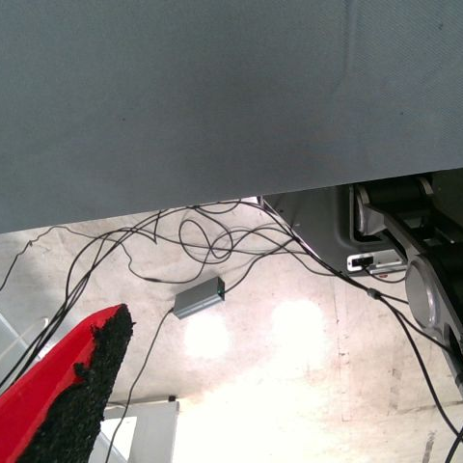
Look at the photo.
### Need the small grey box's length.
0.7 feet

